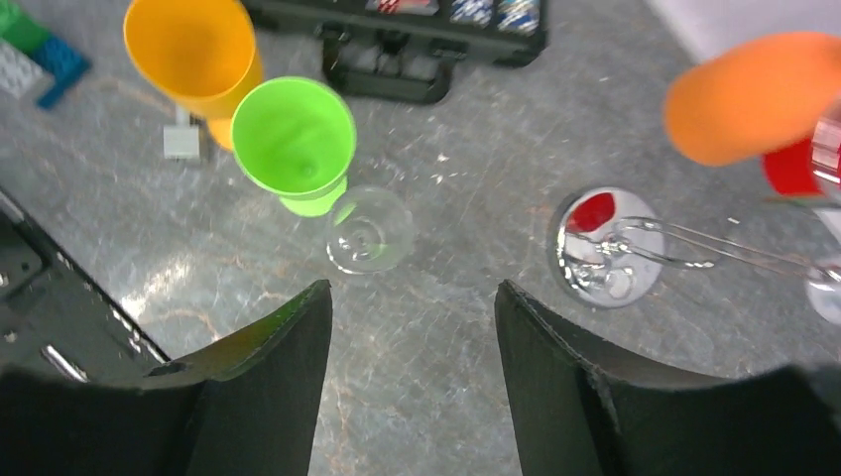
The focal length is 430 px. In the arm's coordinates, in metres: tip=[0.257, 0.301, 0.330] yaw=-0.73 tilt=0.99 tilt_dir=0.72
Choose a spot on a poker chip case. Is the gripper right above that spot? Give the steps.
Poker chip case: pixel (462, 30)
Where the gripper would land: (361, 281)
Gap right in the picture ≈ 0.096 m
Gap up in the picture ≈ 0.259 m
Picture right, in the arm's axes = (cos(yaw), sin(yaw)) = (cos(-0.73), sin(-0.73)) = (0.745, -0.667)
Picture up, in the arm's axes = (-sin(yaw), cos(yaw)) = (0.667, 0.745)
Move = gap right × picture right + gap up × picture up = 0.096 × (0.745, -0.667) + 0.259 × (0.667, 0.745) = (0.244, 0.129) m
Goal = tip + move = (0.257, 0.301) + (0.244, 0.129) = (0.501, 0.430) m
Distance to move = √(0.244² + 0.129²) = 0.276 m
Lined up (within 0.02 m)? 0.276 ≥ 0.02, so no
